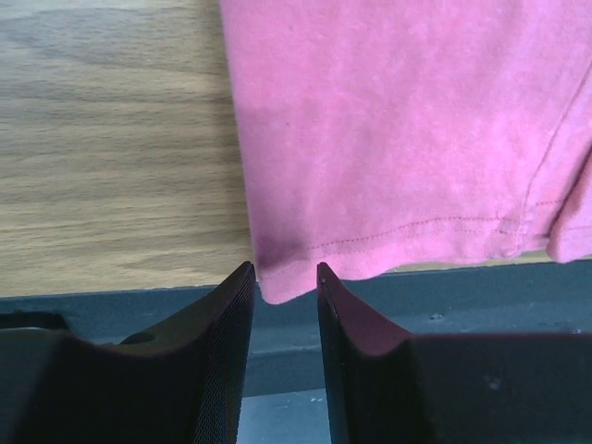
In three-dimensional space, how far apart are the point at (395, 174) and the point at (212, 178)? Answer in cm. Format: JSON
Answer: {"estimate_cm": 6.8}
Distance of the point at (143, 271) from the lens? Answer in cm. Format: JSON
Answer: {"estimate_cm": 16.4}
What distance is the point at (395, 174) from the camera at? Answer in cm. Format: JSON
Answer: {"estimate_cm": 13.5}
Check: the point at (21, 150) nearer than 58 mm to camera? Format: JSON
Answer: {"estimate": false}
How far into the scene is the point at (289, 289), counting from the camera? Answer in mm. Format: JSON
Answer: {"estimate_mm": 165}
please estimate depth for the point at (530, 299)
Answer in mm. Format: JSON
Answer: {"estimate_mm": 232}
